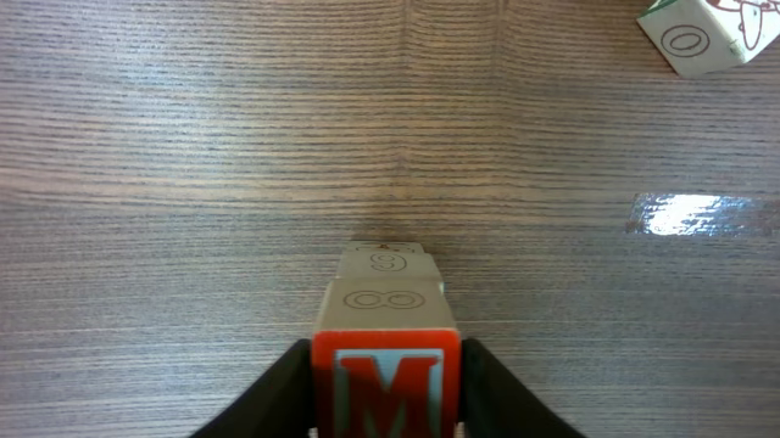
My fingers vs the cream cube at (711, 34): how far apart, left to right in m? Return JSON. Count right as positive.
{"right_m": 0.107}

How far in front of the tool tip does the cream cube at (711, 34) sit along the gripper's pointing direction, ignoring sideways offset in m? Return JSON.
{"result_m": 0.073}

